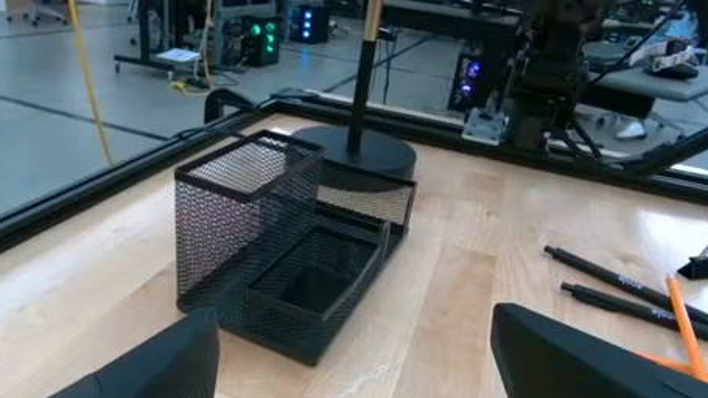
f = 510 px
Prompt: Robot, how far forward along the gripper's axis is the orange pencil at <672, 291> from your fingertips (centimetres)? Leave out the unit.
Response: 26.4

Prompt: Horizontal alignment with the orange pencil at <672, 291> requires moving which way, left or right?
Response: right

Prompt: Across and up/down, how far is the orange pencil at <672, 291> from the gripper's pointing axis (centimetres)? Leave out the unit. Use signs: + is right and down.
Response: (28.2, 12.4)

